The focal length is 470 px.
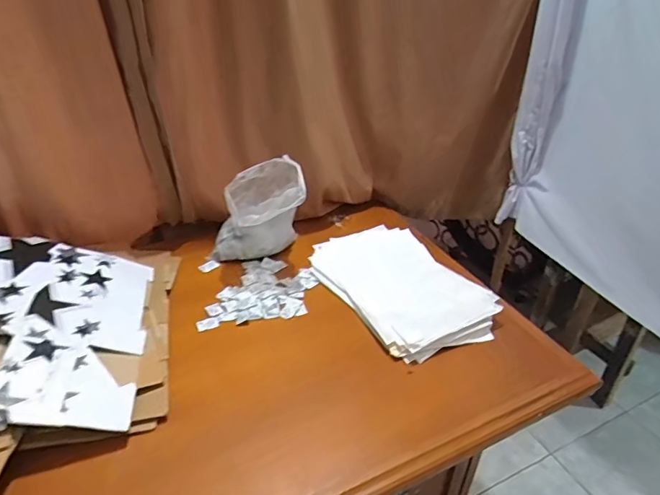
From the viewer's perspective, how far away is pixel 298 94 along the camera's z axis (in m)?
1.025

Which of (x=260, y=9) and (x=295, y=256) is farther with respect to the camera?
(x=295, y=256)

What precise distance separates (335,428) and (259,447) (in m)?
0.123

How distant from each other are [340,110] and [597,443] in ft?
4.881

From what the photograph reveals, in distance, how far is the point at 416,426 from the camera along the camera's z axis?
71.0 centimetres

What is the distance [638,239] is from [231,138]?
3.348 feet

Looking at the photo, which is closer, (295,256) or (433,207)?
(295,256)

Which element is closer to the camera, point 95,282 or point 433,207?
point 95,282

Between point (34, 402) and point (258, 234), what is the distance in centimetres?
53.6

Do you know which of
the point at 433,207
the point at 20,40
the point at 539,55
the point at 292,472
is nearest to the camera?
the point at 292,472

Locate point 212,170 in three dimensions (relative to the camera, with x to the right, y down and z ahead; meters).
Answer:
(-0.276, -0.181, 1.106)

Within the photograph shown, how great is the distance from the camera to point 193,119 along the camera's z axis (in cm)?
100.8

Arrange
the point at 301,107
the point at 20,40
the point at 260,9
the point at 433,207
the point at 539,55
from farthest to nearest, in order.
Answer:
the point at 433,207 → the point at 539,55 → the point at 301,107 → the point at 260,9 → the point at 20,40

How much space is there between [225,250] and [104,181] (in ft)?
0.968

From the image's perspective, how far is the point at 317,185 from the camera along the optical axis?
3.887ft

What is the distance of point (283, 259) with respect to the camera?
114.5cm

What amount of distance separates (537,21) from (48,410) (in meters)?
1.292

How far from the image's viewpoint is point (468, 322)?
2.844 ft

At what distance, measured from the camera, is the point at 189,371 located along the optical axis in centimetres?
79.9

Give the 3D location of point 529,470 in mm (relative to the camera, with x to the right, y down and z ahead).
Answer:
(663, 741, 1528)

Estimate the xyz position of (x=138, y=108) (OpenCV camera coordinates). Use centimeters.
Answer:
(-38.5, -27.9, 94.8)

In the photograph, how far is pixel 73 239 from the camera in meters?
1.080

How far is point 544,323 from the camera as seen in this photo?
2.051 meters
